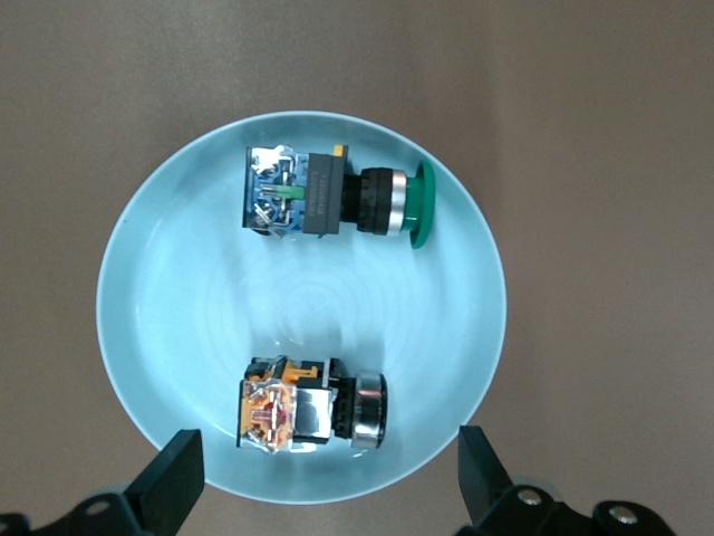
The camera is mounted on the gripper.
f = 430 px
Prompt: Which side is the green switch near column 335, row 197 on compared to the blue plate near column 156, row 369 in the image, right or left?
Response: Right

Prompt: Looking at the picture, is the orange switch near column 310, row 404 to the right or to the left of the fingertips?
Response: Left

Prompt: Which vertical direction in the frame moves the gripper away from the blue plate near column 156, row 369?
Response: Down

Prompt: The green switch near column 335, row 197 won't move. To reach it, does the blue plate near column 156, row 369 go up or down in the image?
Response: Up

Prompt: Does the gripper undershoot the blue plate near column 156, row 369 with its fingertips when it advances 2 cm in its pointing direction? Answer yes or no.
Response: Yes

